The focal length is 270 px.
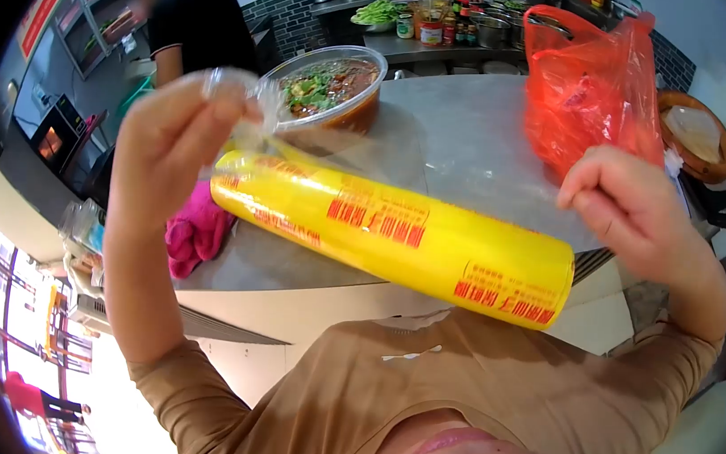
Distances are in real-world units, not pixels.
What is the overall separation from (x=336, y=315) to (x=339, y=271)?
1478 millimetres

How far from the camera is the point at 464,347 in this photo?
23.9 centimetres

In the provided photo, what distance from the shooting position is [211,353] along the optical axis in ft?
4.638

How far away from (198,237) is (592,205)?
0.429 m

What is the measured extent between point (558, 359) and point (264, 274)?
0.346 meters

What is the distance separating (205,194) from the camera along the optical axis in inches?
13.66

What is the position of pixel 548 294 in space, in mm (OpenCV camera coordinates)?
(145, 54, 175)

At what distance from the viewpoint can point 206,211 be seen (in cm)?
33.9

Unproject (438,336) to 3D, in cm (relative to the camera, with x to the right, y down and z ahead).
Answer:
(8.0, 11.7, 26.9)

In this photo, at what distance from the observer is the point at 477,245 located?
0.202 metres

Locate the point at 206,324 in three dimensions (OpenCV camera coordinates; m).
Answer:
(-0.669, 0.406, 0.966)

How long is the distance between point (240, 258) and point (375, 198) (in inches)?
8.76

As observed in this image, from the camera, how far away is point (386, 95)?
0.459m

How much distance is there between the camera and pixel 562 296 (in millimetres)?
171

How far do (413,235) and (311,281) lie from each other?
0.151m

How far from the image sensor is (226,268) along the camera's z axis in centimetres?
34.8

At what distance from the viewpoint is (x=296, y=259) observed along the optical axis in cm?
33.1

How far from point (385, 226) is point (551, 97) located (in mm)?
314
